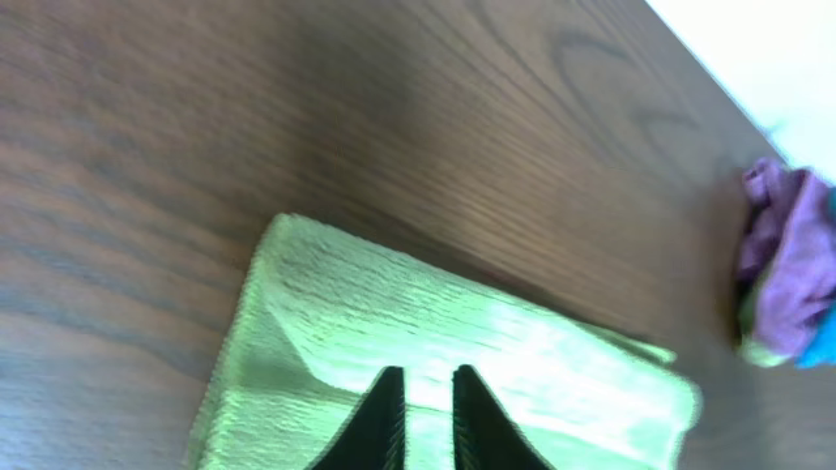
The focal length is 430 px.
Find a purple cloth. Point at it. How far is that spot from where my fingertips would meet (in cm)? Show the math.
Where the fingertips would meet: at (417, 385), depth ≈ 9.5 cm
Purple cloth: at (788, 243), depth ≈ 38.8 cm
Forward = object depth - fingertip depth = 38.8 - 9.5 = 29.3 cm
Right of the fingertips ≈ 34.0 cm
Down from the fingertips ≈ -2.7 cm
Distance = √(forward² + right² + down²) = √(29.3² + 34.0² + (-2.7)²) = 45.0 cm
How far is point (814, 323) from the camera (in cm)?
39.9
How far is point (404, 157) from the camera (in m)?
0.213
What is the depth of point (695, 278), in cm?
37.2
